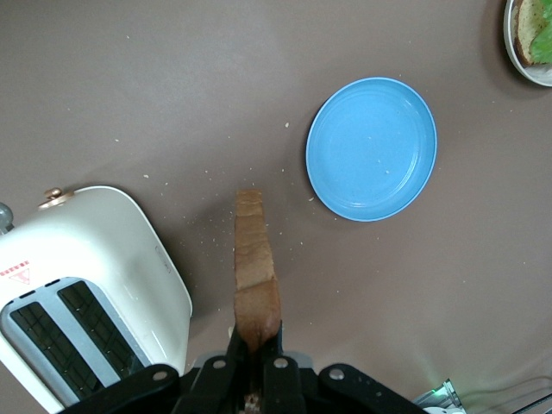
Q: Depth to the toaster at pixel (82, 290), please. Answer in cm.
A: 31.9 centimeters
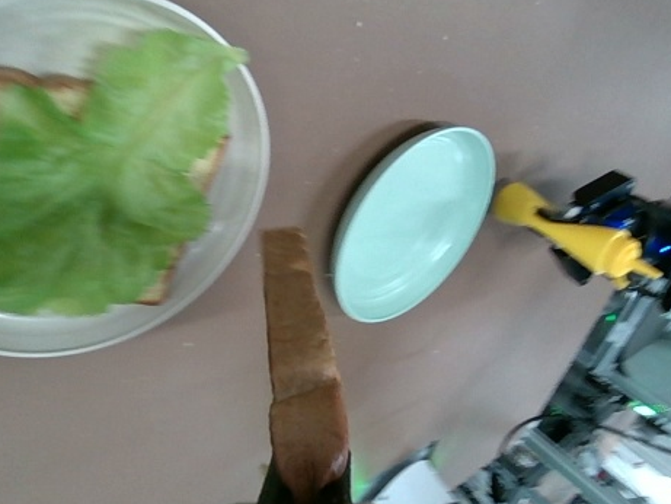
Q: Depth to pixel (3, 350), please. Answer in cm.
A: 29.8 centimeters
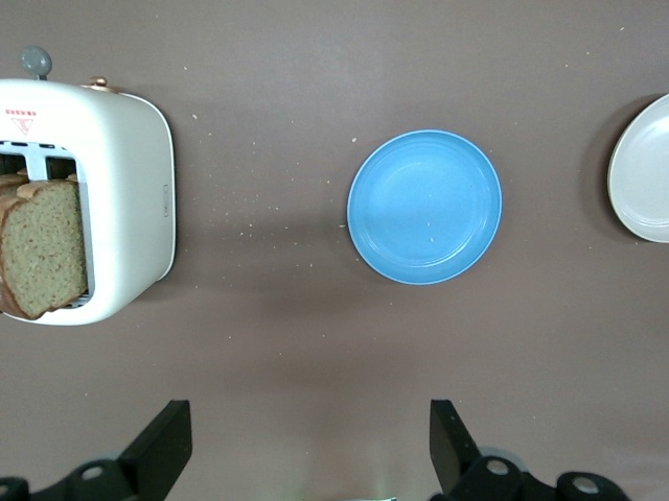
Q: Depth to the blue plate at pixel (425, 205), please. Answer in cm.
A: 53.0 centimeters
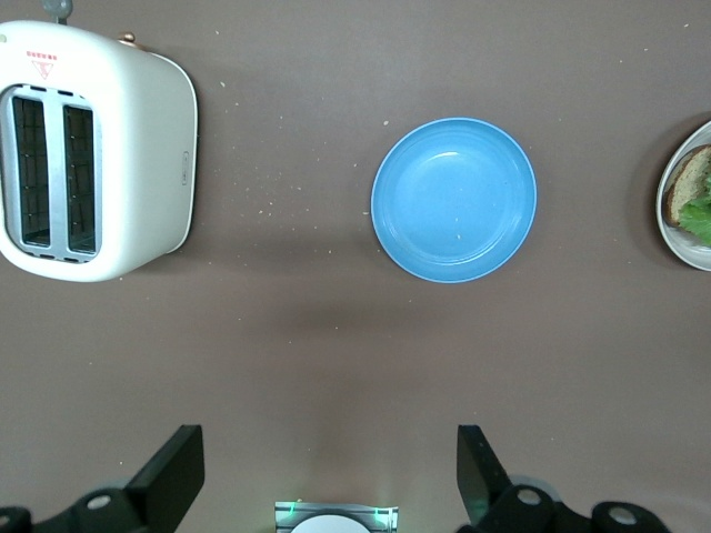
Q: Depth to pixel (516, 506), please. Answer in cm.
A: 10.0 centimeters
